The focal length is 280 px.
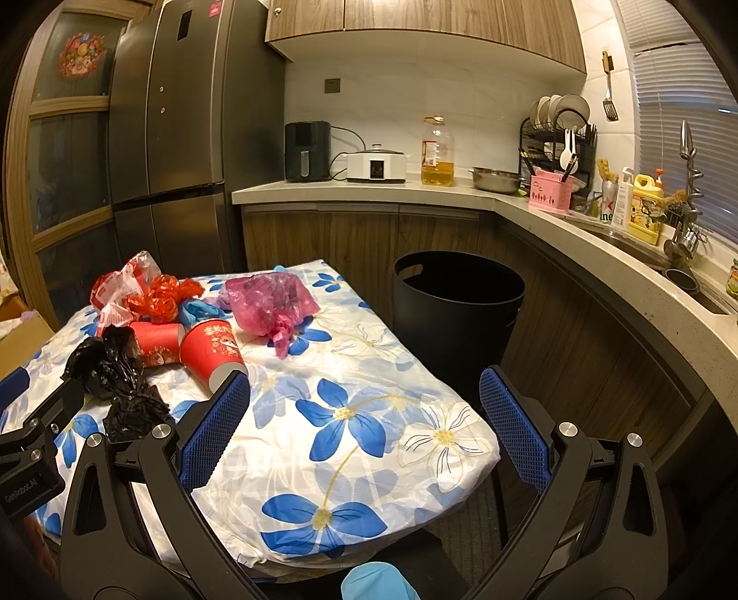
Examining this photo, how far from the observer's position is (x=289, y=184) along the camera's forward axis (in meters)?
1.184

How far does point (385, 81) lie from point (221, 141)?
0.933m

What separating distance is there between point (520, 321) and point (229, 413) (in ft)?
2.596

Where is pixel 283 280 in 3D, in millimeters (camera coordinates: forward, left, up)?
(371, 110, 18)

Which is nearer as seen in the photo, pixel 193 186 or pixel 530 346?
pixel 530 346

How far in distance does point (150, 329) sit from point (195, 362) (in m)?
0.093

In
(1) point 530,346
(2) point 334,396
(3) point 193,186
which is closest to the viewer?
(2) point 334,396

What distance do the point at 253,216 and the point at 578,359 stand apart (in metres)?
1.124

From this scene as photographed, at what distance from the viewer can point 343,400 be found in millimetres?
292

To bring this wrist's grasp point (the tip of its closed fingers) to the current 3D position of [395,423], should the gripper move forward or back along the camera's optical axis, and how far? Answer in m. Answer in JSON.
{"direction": "forward", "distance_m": 0.137}

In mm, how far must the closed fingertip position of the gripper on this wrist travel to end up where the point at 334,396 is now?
189

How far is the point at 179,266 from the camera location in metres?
0.987

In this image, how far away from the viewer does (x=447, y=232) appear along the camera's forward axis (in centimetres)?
97.1

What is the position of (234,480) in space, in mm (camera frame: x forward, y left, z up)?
(196, 121, -172)

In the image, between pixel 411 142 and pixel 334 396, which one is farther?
pixel 411 142

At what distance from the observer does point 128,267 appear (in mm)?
355

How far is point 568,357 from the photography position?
44.6cm

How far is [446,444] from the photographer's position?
24.5cm

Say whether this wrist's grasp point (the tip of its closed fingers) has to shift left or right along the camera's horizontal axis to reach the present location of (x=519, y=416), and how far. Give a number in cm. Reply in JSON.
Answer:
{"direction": "right", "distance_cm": 5.0}

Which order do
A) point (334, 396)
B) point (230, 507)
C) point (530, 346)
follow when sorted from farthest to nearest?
point (530, 346), point (334, 396), point (230, 507)

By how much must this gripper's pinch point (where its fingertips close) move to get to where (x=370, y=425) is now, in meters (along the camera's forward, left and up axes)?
(0.133, -0.004, -0.097)

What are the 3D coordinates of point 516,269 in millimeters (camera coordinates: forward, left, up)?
(753, -452, 73)

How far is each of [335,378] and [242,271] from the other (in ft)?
3.106

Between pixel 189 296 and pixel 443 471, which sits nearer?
pixel 443 471

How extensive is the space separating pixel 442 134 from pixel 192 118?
1.050 m

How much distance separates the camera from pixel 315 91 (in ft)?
4.042

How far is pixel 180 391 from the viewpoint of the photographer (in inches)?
10.71
